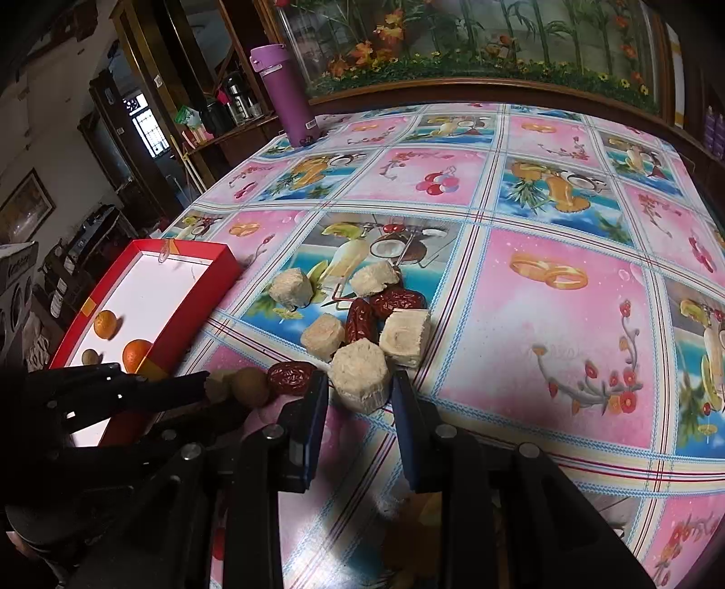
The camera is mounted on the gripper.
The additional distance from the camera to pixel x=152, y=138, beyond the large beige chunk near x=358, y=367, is 3111 mm.
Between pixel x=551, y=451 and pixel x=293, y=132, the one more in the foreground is pixel x=551, y=451.
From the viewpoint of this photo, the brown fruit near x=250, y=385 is 130 mm away.
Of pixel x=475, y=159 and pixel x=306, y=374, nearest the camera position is pixel x=306, y=374.
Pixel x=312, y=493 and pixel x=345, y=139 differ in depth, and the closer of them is pixel x=312, y=493.
